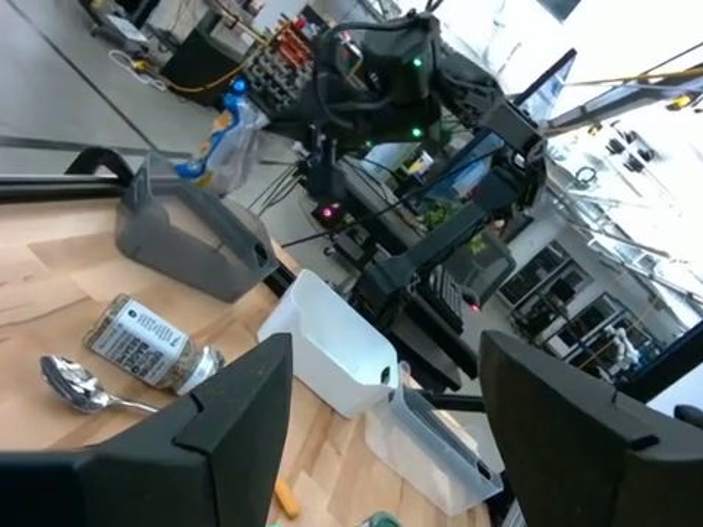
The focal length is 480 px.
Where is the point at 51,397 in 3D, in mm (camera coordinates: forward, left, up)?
(352, 227, -101)

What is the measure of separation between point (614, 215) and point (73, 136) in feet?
14.679

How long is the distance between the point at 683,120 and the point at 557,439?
4979 mm

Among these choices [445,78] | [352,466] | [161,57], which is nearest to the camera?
[445,78]

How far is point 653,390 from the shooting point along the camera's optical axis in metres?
0.691

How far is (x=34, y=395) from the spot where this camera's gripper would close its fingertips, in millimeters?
345

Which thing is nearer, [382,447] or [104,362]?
[104,362]

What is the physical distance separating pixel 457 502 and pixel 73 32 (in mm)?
4226

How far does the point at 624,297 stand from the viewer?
452.1 cm

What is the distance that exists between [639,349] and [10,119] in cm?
507.8

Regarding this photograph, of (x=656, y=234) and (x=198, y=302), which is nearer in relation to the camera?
(x=198, y=302)

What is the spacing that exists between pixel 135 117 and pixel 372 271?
3070mm

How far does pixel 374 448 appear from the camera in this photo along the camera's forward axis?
2.091ft

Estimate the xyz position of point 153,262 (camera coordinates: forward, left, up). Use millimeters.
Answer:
(559, 236, 1)

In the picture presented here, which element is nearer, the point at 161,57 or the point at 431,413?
the point at 431,413

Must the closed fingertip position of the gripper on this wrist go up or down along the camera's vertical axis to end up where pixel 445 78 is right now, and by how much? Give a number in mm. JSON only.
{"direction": "up", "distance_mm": 213}

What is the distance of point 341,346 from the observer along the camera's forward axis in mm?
716

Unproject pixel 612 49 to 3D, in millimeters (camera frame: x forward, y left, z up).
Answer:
(3592, -1973, 1621)

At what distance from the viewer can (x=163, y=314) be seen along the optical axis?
52.0 cm

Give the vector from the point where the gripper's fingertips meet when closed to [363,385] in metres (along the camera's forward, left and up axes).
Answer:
(0.512, -0.007, -0.140)

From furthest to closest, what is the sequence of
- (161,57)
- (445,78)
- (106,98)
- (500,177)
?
(161,57) > (106,98) > (500,177) > (445,78)

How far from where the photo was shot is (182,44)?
4225mm

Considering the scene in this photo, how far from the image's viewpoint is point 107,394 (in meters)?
0.383

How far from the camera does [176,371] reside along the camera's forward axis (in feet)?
1.408

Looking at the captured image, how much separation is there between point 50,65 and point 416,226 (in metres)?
2.830

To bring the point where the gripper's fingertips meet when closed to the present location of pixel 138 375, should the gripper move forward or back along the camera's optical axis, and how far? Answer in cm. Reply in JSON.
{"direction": "forward", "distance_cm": 31.3}

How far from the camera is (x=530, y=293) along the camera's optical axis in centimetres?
483.6
